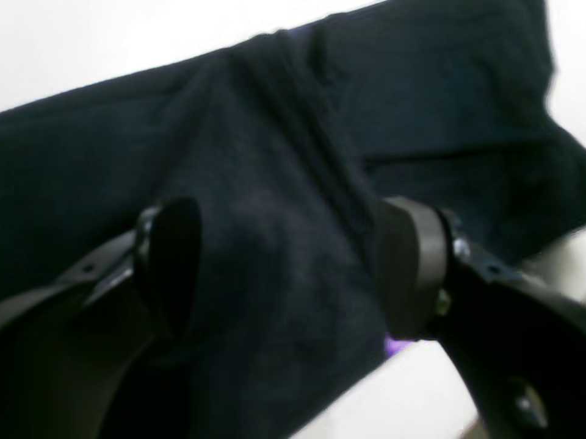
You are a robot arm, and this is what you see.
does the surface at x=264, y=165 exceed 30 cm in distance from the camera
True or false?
False.
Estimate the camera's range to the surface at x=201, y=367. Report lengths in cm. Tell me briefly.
Looks like 15.7 cm.
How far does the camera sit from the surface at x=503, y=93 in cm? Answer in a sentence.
It's roughly 23.6 cm from the lens.
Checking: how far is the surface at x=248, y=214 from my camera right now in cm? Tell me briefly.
16.8 cm, roughly.
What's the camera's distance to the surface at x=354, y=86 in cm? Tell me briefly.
About 20.1 cm.
